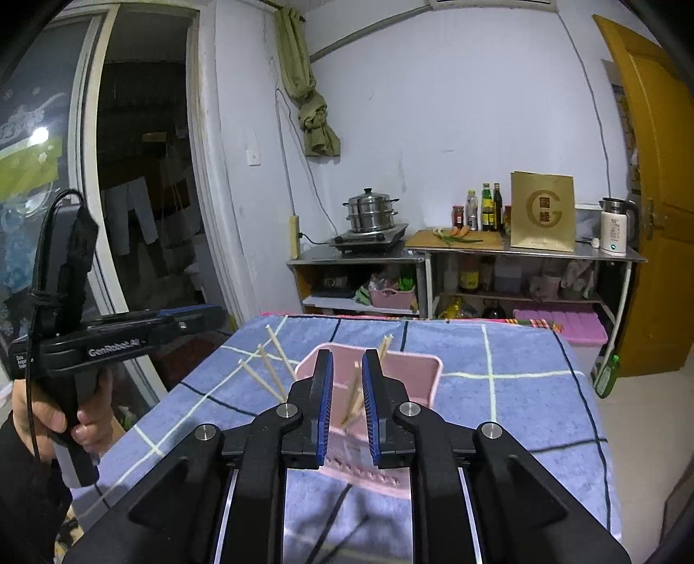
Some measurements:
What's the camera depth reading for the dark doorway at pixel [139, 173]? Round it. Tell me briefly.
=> Depth: 198 cm.
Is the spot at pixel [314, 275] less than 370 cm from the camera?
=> yes
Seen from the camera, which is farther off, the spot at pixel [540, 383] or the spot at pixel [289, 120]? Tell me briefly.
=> Farther: the spot at pixel [289, 120]
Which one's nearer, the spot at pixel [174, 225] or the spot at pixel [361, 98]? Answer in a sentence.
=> Pretty sure it's the spot at pixel [361, 98].
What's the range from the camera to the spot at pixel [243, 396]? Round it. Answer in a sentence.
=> It's 43 cm away.
